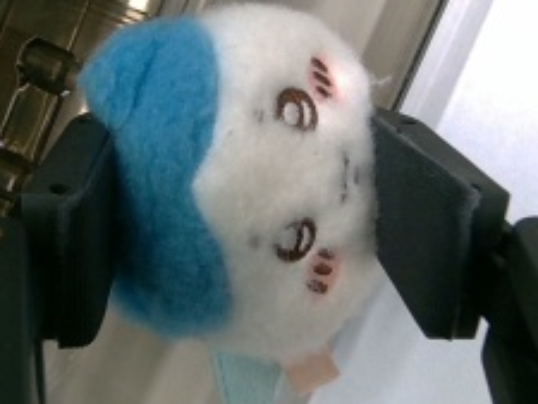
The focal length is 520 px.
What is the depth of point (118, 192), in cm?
7.7
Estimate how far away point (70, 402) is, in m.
0.162
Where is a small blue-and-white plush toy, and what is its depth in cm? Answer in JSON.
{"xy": [235, 199], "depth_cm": 7.2}
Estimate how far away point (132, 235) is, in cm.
7.6
